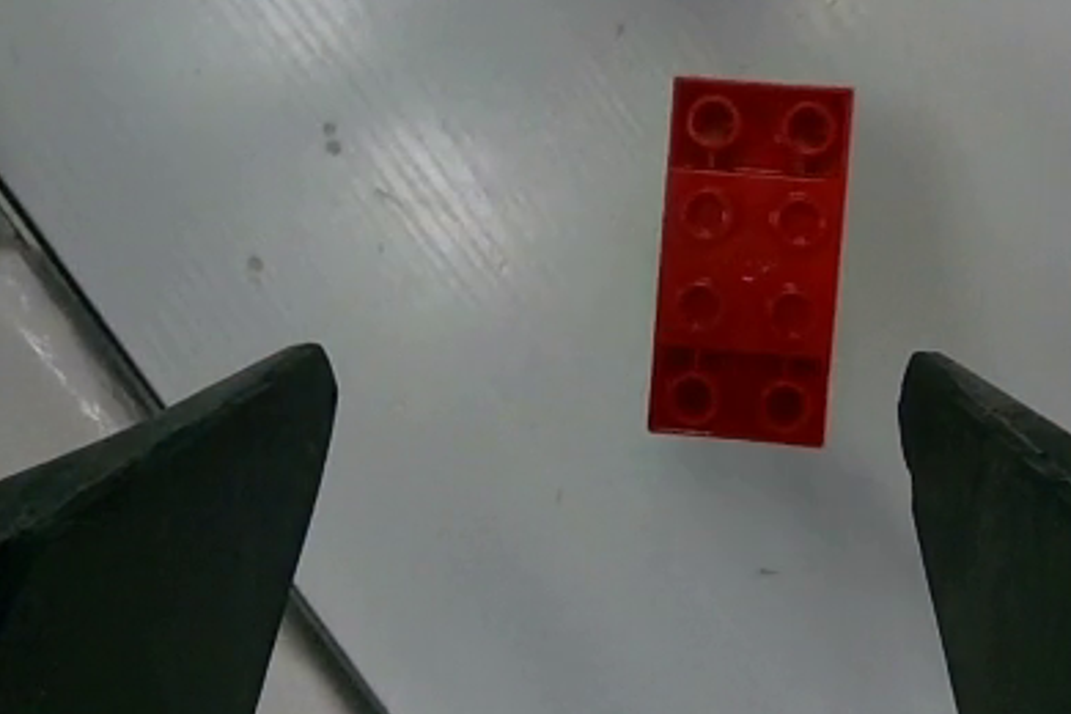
[request] The separate red brick located at <753, 259> never gets reached by a sideways scan starting at the image centre if the scan goes which way, right or left?
[reply] left
[request] Suppose a robot must pull the separate red brick located at <753, 259>, not push it, so it lines up with the image centre. Which side of the separate red brick located at <753, 259> should the gripper hold, right or left?
[reply] left
